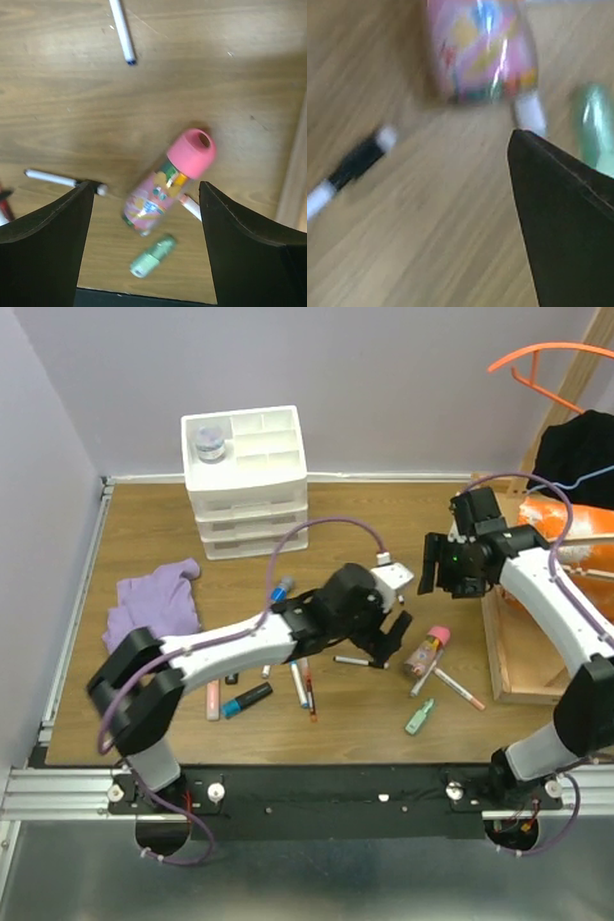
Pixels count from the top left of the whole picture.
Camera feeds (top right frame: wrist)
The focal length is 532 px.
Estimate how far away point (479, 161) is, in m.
0.274
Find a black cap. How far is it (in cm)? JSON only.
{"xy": [355, 162], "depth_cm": 26.1}
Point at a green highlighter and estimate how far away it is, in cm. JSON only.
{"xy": [602, 133], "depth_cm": 27.3}
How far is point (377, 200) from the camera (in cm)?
26.5
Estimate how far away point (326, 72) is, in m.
0.264
